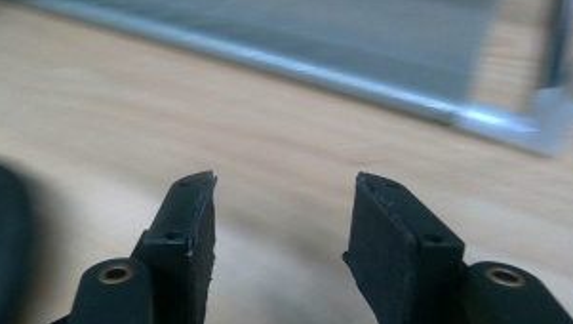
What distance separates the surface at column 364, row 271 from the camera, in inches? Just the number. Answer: 3.7
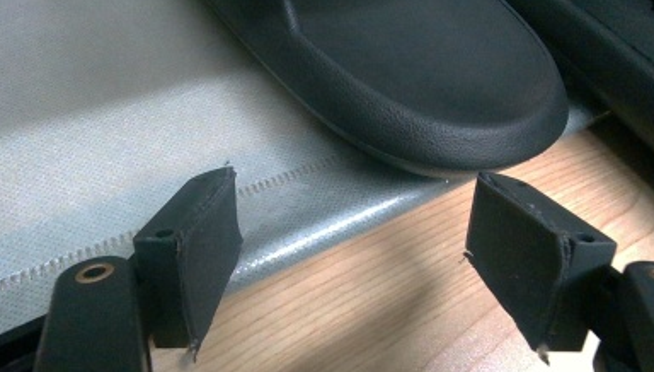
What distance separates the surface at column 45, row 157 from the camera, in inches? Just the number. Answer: 4.5
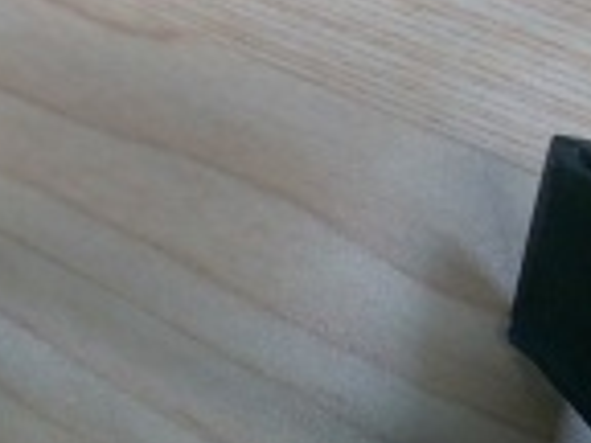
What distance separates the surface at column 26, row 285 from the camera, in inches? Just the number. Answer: 4.0
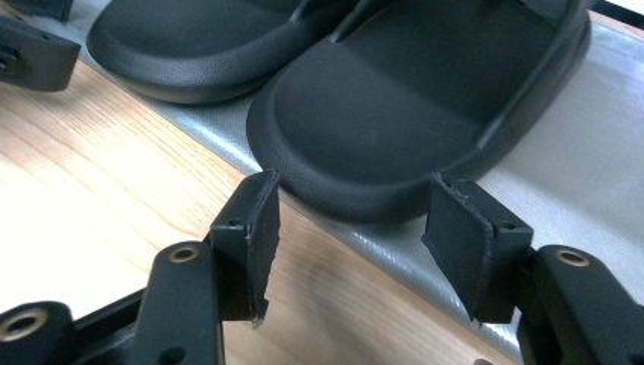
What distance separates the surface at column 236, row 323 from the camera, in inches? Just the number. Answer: 4.4
